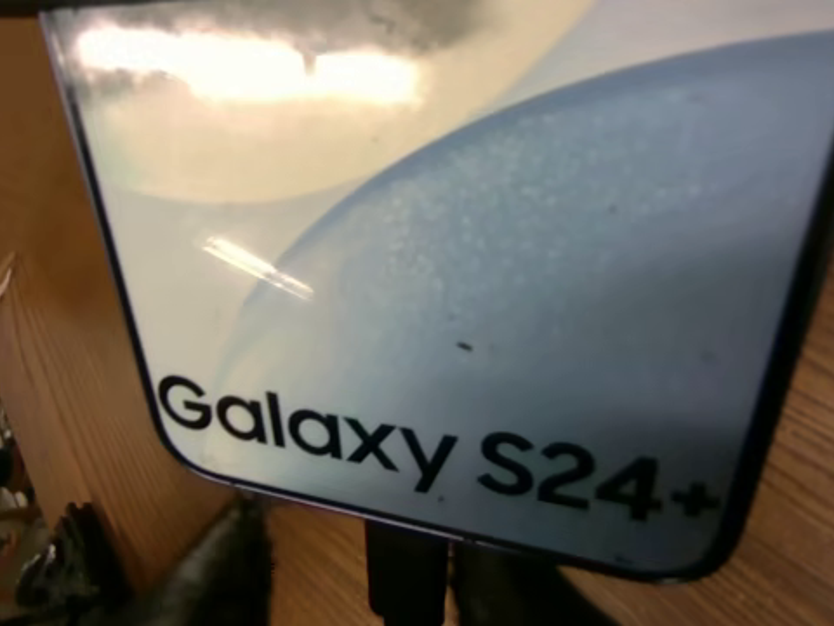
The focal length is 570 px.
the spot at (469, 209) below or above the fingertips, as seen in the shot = above
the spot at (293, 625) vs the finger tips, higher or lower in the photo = lower
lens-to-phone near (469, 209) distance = 5.4cm
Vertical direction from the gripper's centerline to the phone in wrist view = up
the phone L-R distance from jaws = right: 0.9cm
